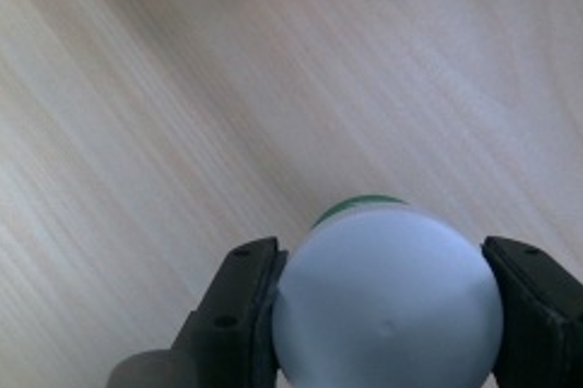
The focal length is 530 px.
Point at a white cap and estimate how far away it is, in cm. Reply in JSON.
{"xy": [386, 319], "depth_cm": 8.6}
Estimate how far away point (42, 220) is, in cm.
18.8
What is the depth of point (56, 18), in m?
0.175
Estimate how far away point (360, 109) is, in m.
0.180
